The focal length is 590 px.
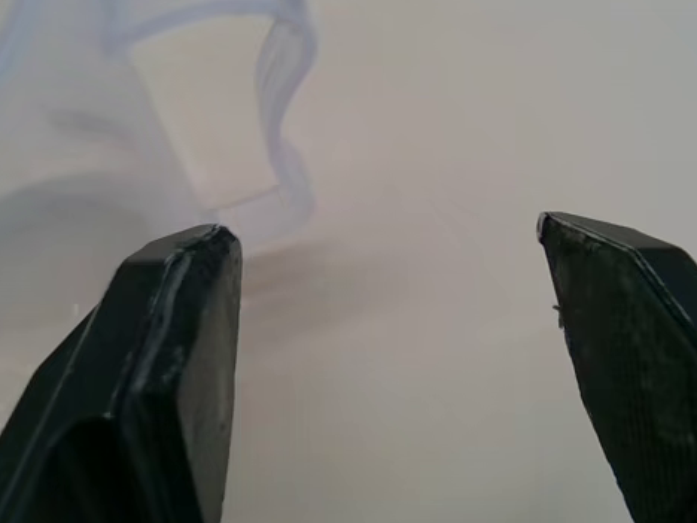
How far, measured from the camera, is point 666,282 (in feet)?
0.227

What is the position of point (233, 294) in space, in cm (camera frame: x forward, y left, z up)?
(8.7, 1.7, -0.5)

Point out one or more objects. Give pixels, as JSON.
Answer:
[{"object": "cup", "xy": [12, 128]}]

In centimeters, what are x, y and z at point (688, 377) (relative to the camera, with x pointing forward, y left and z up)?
(6.3, -3.6, -1.2)

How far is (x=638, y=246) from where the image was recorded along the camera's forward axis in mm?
74

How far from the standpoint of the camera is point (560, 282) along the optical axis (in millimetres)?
96

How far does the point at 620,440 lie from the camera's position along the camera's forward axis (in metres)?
0.077

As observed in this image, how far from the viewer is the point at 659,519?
6.9cm

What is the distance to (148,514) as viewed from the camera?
63mm

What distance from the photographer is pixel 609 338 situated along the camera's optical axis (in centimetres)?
7.8

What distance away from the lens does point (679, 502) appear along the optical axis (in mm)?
66
